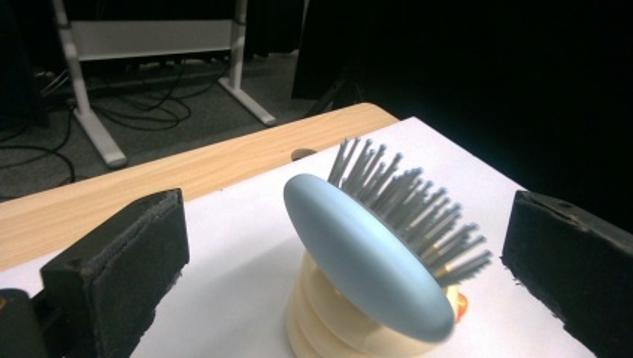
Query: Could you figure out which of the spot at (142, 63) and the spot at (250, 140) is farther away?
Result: the spot at (142, 63)
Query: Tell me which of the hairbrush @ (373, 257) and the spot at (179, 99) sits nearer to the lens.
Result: the hairbrush @ (373, 257)
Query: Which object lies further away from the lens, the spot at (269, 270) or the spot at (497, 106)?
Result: the spot at (497, 106)
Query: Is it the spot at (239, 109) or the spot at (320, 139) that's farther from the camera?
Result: the spot at (239, 109)
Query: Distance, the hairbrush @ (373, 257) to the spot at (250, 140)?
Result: about 40.1 cm
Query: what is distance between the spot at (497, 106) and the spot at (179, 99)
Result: about 142.7 cm
